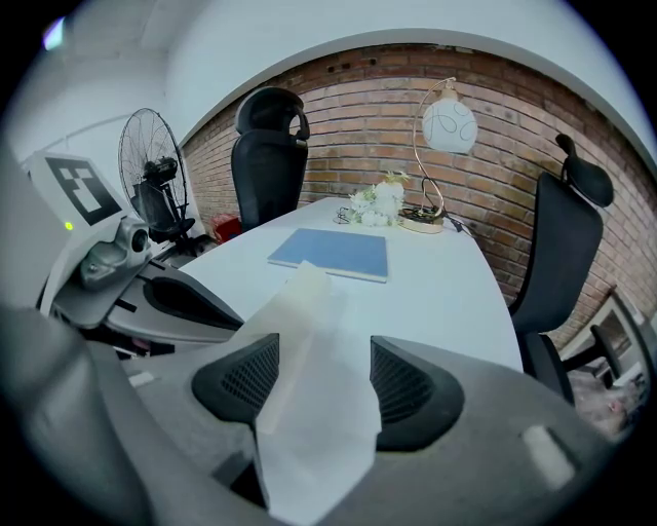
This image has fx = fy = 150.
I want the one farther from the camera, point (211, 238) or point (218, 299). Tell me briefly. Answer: Point (211, 238).
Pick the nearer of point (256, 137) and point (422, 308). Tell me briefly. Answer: I'd say point (422, 308).
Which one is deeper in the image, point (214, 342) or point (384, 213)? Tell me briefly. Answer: Point (384, 213).
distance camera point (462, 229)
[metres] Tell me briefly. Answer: It's about 0.374 meters away.
